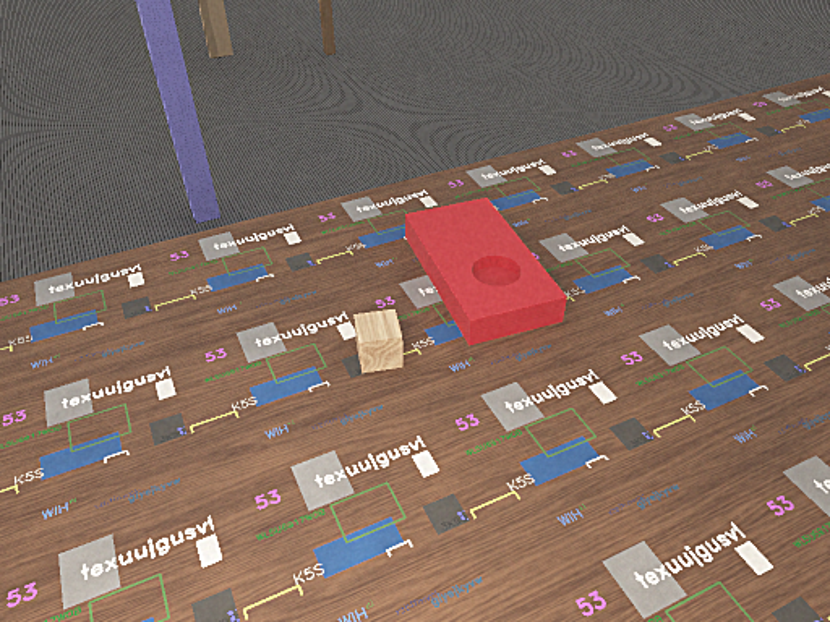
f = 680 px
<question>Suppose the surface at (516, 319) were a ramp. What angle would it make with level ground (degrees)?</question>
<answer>90</answer>
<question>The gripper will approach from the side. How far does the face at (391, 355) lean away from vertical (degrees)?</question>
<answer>0</answer>
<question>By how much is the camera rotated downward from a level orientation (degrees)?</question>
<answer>41</answer>
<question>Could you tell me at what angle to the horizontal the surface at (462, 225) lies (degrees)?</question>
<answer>0</answer>
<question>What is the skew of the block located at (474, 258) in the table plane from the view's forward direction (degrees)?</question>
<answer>19</answer>
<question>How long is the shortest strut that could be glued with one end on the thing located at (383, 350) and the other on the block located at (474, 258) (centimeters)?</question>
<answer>5.8</answer>
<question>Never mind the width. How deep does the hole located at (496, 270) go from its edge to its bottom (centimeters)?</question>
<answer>1.3</answer>
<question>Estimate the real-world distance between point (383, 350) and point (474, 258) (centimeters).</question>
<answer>14.4</answer>
